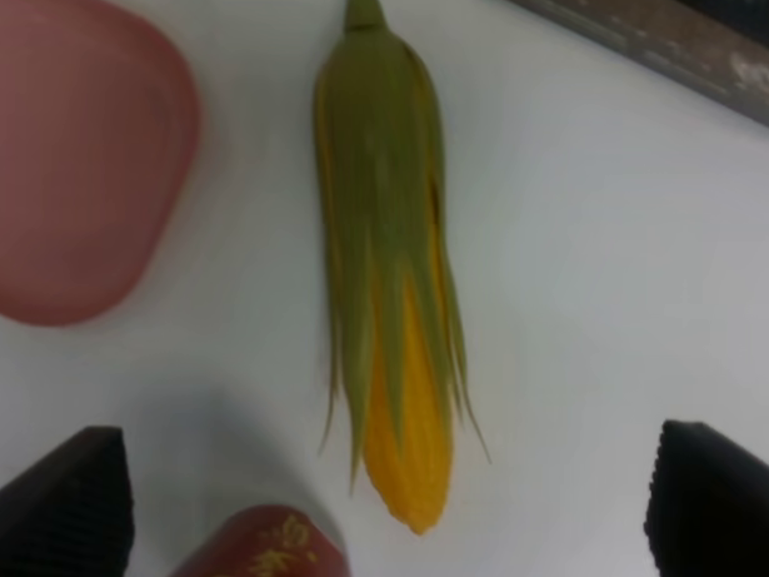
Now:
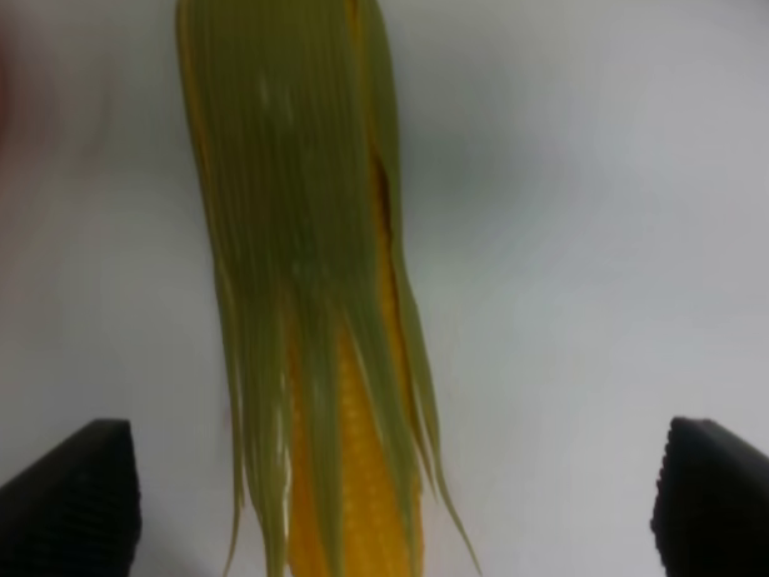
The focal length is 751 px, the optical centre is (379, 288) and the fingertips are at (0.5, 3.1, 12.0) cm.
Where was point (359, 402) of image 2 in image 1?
[416, 328]
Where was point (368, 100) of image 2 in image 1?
[425, 142]
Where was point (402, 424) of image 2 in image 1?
[441, 350]
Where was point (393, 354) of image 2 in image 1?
[435, 305]
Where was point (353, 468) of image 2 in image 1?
[410, 373]
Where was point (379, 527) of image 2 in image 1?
[425, 416]
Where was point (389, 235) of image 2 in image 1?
[437, 227]
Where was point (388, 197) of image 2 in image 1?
[437, 202]
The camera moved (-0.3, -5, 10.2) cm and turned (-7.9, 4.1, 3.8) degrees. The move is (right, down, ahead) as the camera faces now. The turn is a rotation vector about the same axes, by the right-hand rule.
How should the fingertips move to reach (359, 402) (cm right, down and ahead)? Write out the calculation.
In image 1: (416, 328)
Lens distortion: small
Corrected for the turn = (416, 328) rotated by (7.9, -4.1, -3.8) degrees = (361, 224)
Disparity in y = 224 - 402 = -178 px
Pixels from centre = 224 - 288 = -64 px
Depth = (focal length * move down - pixels from centre * move ahead) / disparity = (751 * (-5) - (-64) * 10.2) / (-178) = (-3755 - (-652.8)) / (-178) = -3102.2 / (-178) = 17.4 cm
Right of the camera = (x - centre x) * depth / focal length = (359 - 379) * 17.4 / 751 = -0.5 cm
Down from the camera = (y - centre y) * depth / focal length = (402 - 288) * 17.4 / 751 = 2.6 cm
From the fingertips = (right, down, depth) - fingertips = (-0.5, 2.6, 17.4) - (0.5, 3.1, 12.0) = (-1.0, -0.5, 5.4) cm
If I closed now, would that point be between the fingertips? no
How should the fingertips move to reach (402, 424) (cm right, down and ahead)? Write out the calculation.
In image 1: (441, 350)
Lens distortion: small
Corrected for the turn = (441, 350) rotated by (7.9, -4.1, -3.8) degrees = (388, 244)
Disparity in y = 244 - 424 = -180 px
Pixels from centre = 244 - 288 = -44 px
Depth = (focal length * move down - pixels from centre * move ahead) / disparity = (751 * (-5) - (-44) * 10.2) / (-180) = (-3755 - (-448.8)) / (-180) = -3306.2 / (-180) = 18.4 cm
Right of the camera = (x - centre x) * depth / focal length = (402 - 379) * 18.4 / 751 = 0.6 cm
Down from the camera = (y - centre y) * depth / focal length = (424 - 288) * 18.4 / 751 = 3.3 cm
From the fingertips = (right, down, depth) - fingertips = (0.6, 3.3, 18.4) - (0.5, 3.1, 12.0) = (0.1, 0.2, 6.4) cm
If I closed now, would that point be between the fingertips? no
